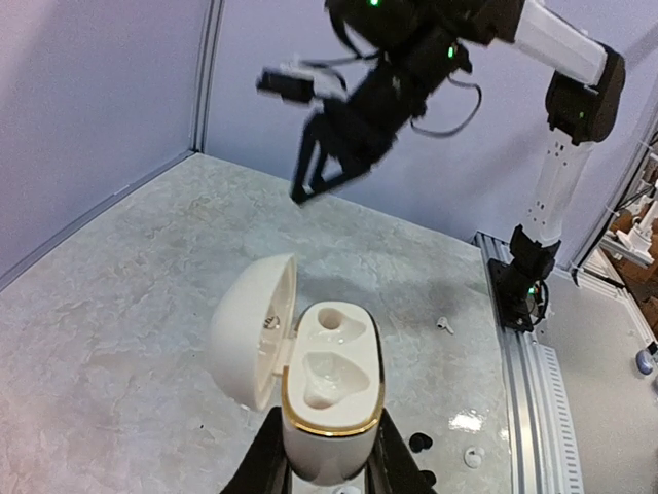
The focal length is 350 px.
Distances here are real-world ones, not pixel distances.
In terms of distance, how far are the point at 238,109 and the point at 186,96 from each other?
130 millimetres

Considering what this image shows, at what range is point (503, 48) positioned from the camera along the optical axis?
57.1 centimetres

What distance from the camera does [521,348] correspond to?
1.642ft

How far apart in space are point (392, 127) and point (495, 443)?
0.386 m

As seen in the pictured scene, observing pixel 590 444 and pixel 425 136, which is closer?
pixel 590 444

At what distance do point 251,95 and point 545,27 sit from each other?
0.649 m

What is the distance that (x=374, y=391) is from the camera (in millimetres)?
69

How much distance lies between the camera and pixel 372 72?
0.912ft

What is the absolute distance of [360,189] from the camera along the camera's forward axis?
819 millimetres

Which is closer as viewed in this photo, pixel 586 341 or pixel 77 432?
pixel 77 432

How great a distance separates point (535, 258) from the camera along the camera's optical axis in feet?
1.718

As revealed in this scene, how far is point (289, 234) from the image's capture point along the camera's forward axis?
60.9 centimetres

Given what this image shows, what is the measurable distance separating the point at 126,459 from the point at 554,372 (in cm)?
60.5

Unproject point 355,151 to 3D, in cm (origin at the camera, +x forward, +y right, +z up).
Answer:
(28.5, 2.4, 7.5)

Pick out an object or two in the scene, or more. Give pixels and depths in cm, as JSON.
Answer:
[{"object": "white charging case", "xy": [329, 396], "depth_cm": 6.9}]

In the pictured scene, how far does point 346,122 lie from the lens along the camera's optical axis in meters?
0.275

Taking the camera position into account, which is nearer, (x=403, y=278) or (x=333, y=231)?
(x=403, y=278)

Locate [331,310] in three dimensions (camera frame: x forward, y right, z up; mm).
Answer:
(90, 1, -18)
